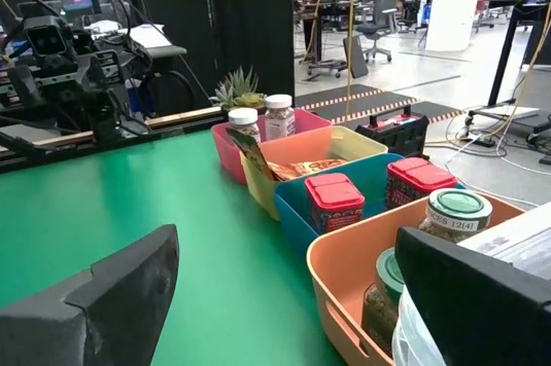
- For a straight-on approach to the orange bin at (344, 252), what lateral and vertical repositioning does the gripper need first?
- 6.4cm right and 10.5cm down in the gripper frame.
- For a straight-on approach to the green lid at (388, 269), what lateral and vertical repositioning does the gripper need first?
- 7.0cm right and 6.9cm down in the gripper frame.
- Robot, is the green-lidded jar at (458, 210) under 29cm from your finger tips? Write 1 for yes and 0 for no.
- 1
- With 3cm more along my pointing direction, would I still be short of the green lid at (388, 269)? Write 1 for yes and 0 for no.
- 1
- Along the approach direction, how far must the gripper still advance to reach the orange bin at (344, 252)?
- About 15.7cm along the axis.
